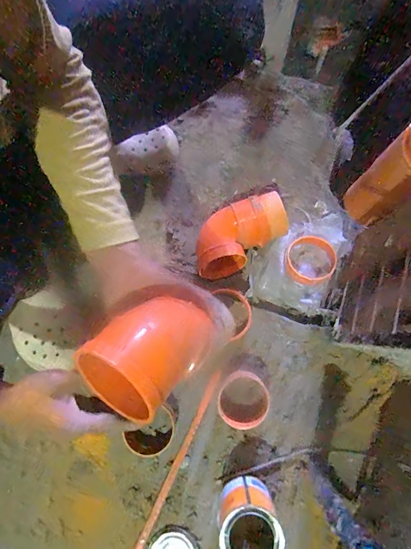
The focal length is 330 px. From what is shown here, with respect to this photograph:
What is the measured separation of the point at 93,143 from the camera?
13.63 inches

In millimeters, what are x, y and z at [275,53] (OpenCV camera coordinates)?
(151, -476, 704)

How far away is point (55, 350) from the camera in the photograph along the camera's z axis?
53.3cm

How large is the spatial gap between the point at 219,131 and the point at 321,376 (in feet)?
1.721

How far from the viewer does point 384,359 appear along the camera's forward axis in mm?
513

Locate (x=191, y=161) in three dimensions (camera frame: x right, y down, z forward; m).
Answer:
(-0.028, -0.235, 0.679)

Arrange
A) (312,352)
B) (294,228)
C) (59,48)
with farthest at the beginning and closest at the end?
1. (294,228)
2. (312,352)
3. (59,48)

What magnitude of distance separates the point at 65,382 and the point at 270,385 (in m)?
0.339

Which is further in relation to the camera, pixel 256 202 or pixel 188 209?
pixel 188 209

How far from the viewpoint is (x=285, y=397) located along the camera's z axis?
558 mm

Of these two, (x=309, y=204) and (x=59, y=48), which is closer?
(x=59, y=48)

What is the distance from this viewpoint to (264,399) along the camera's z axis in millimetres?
521

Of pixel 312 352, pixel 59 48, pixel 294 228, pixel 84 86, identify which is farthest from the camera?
pixel 294 228

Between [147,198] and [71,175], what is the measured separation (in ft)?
1.028

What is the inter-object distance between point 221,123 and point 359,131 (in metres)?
0.303

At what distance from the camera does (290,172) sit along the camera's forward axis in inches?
26.23

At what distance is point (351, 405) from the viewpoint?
0.546 meters

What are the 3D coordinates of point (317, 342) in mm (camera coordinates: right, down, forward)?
(193, 116, 563)

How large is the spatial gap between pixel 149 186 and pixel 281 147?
28.6cm

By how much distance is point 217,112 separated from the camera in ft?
2.268

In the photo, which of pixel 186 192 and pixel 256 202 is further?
pixel 186 192

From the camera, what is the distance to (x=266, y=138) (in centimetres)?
68.2

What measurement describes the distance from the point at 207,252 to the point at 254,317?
5.80 inches
